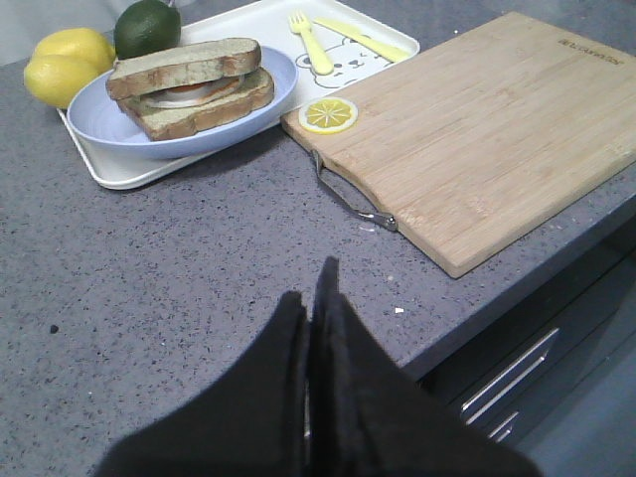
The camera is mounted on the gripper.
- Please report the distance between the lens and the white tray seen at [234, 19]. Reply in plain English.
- Depth: 26.5 inches.
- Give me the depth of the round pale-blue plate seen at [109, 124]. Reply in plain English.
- It's 19.7 inches away.
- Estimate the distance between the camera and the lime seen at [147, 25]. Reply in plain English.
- The depth is 22.2 inches.
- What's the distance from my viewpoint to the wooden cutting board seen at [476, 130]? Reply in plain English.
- The depth is 17.0 inches.
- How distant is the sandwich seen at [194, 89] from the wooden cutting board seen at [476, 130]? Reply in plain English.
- I'd say 10.2 inches.
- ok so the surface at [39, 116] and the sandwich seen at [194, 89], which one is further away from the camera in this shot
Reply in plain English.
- The surface at [39, 116] is more distant.
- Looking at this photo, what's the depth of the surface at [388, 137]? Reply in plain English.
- It's about 17.2 inches away.
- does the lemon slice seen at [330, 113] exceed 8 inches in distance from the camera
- Yes
